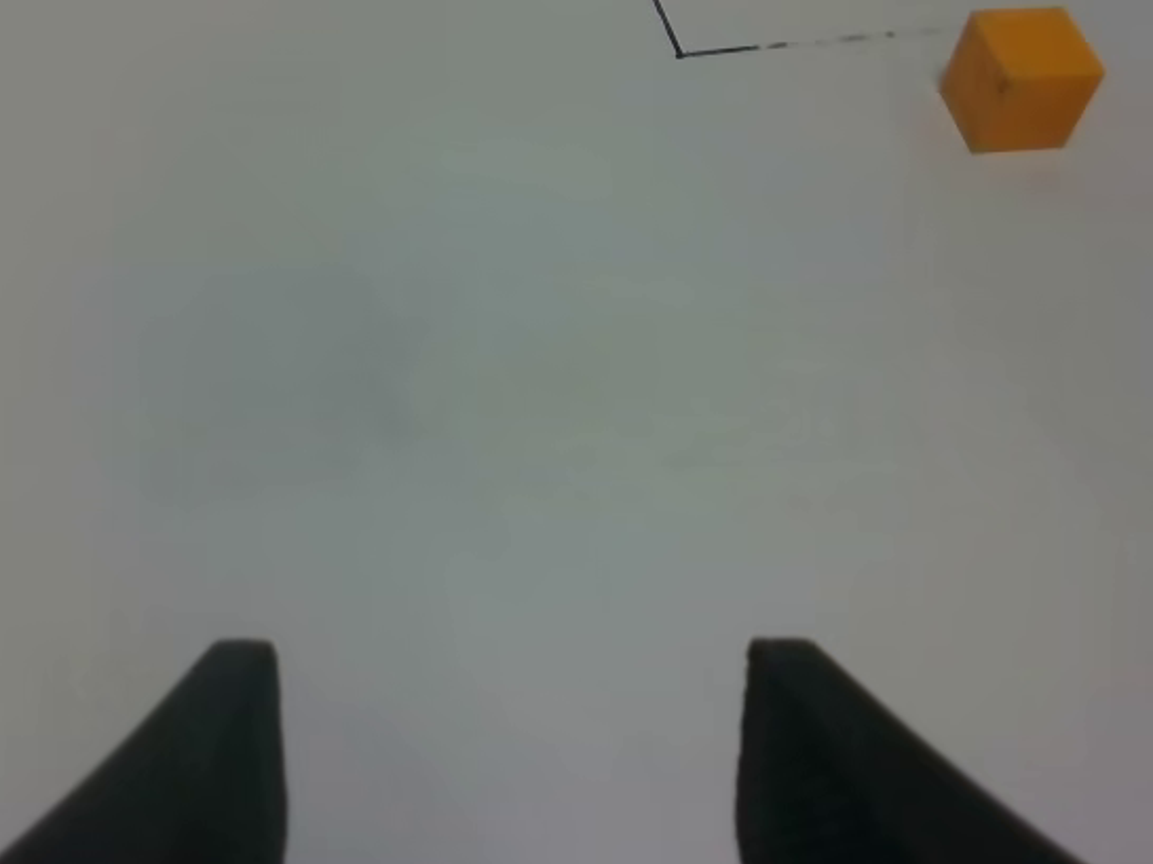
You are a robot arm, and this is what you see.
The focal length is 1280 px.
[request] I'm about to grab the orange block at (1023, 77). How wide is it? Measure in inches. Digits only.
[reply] 2.4
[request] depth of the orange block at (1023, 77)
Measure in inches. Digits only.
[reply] 19.4
